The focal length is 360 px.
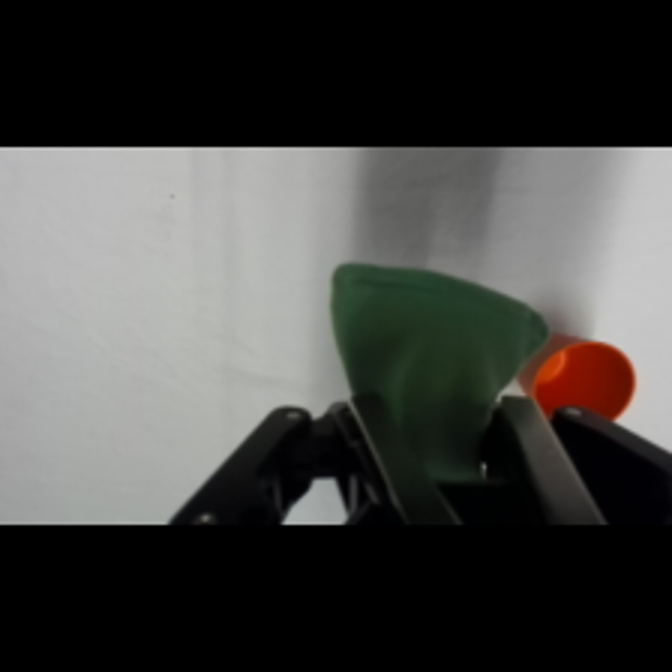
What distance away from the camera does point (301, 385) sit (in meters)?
0.403

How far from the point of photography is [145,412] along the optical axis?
0.424 metres

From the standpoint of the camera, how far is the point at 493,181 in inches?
13.29

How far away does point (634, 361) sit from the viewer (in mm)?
374

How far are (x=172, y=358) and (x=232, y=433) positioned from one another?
0.110 metres

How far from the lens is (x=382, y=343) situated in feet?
0.436

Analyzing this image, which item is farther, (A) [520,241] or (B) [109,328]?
(B) [109,328]

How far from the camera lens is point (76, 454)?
445 millimetres

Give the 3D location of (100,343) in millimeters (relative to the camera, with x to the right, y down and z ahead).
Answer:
(-264, 3, 404)

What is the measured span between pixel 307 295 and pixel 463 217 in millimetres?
170

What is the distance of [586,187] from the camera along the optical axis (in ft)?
1.097

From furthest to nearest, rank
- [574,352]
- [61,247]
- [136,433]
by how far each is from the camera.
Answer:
[136,433]
[61,247]
[574,352]

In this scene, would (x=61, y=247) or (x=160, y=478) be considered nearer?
(x=61, y=247)

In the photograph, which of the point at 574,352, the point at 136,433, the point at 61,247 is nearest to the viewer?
the point at 574,352

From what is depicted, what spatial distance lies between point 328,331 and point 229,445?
0.184 meters

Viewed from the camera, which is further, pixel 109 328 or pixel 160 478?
pixel 160 478

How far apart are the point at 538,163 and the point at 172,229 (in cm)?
35.6

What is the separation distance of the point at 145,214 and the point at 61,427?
280 millimetres

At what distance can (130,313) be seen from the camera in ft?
1.289

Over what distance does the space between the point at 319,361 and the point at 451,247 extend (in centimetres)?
17.8

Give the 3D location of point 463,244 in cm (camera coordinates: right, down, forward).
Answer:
(12.3, -9.4, 35.4)

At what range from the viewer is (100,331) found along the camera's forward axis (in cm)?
40.0

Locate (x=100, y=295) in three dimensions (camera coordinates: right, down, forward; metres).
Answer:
(-0.254, -0.049, 0.390)
